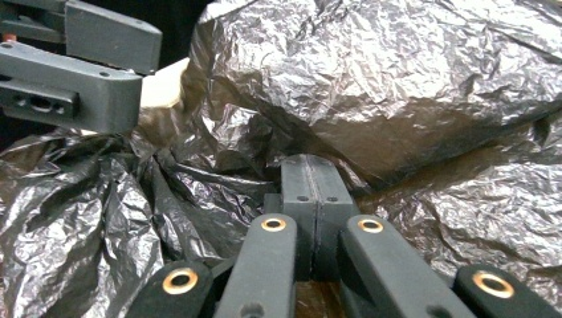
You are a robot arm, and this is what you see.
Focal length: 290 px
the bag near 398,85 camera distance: 0.09 m
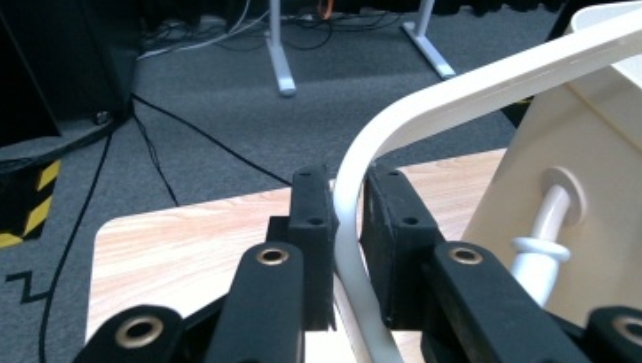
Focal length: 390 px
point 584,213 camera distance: 0.22 m
